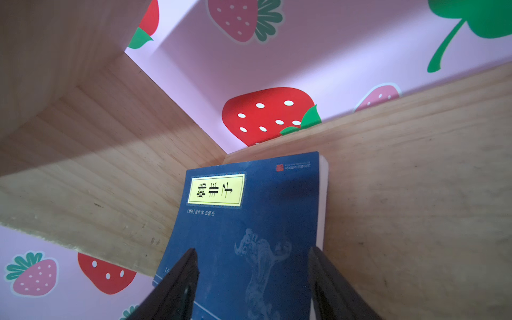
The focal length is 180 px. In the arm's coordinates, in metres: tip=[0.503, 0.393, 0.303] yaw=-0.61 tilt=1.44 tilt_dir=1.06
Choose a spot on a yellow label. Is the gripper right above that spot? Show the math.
Yellow label: at (219, 190)
Where the gripper would land: (291, 286)
Gap right in the image ≈ -0.061 m
Gap up in the image ≈ 0.096 m
Image right, in the arm's axes = (cos(yaw), sin(yaw)) = (cos(-0.61), sin(-0.61)) = (0.820, -0.573)
Image up, in the arm's axes = (-sin(yaw), cos(yaw)) = (0.573, 0.820)
Move = gap right * image right + gap up * image up = -0.061 * (0.820, -0.573) + 0.096 * (0.573, 0.820) = (0.005, 0.114) m
Goal = tip + move = (0.503, 0.393) + (0.005, 0.114) = (0.508, 0.507) m
Distance to move = sqrt(0.005^2 + 0.114^2) = 0.114 m
Lined up (within 0.02 m)? 0.114 >= 0.02, so no
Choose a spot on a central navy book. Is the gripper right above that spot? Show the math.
Central navy book: at (251, 218)
Where the gripper would land: (291, 286)
Gap right in the image ≈ -0.023 m
Gap up in the image ≈ 0.051 m
Image right, in the arm's axes = (cos(yaw), sin(yaw)) = (cos(-0.61), sin(-0.61)) = (0.820, -0.573)
Image up, in the arm's axes = (-sin(yaw), cos(yaw)) = (0.573, 0.820)
Move = gap right * image right + gap up * image up = -0.023 * (0.820, -0.573) + 0.051 * (0.573, 0.820) = (0.010, 0.055) m
Goal = tip + move = (0.503, 0.393) + (0.010, 0.055) = (0.513, 0.448) m
Distance to move = sqrt(0.010^2 + 0.055^2) = 0.056 m
Lined up (within 0.02 m)? 0.056 >= 0.02, so no
